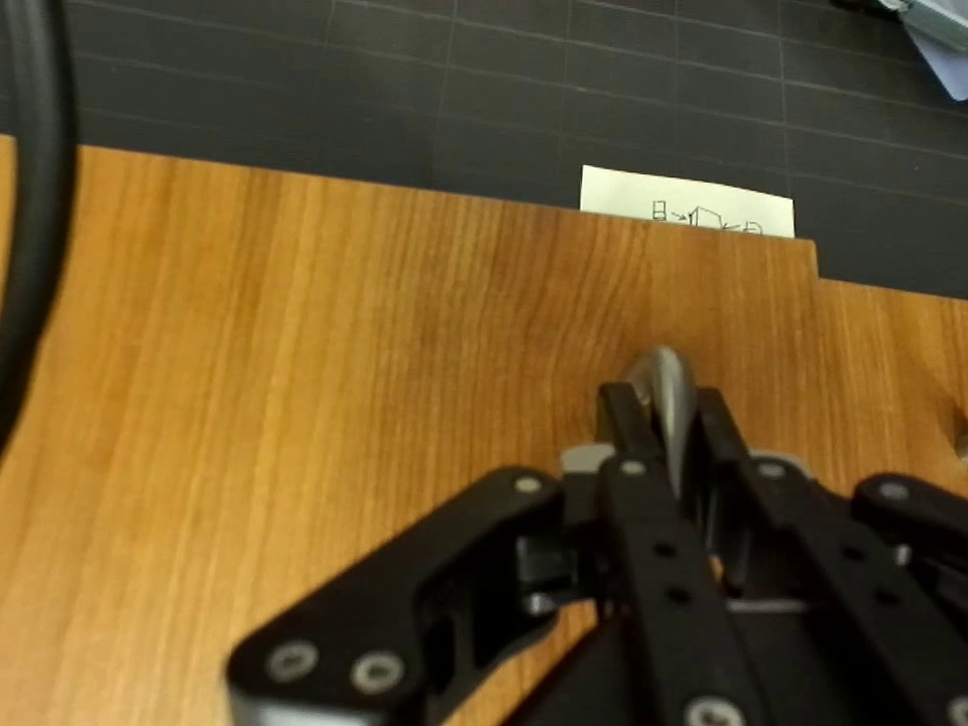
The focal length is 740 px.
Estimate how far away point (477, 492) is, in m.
0.118
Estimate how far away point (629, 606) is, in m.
0.089
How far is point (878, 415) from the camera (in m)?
0.221
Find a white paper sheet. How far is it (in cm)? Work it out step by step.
Location: (616, 193)
Edges: (581, 187), (793, 217)
Size in pixels = sqrt((793 - 581)**2 + (217 - 187)**2) = 214 px
Actual size ~ 18.3 cm
Distance = focal length * actual size / size in pixels = 740 * 18.3 / 214 = 63.3 cm
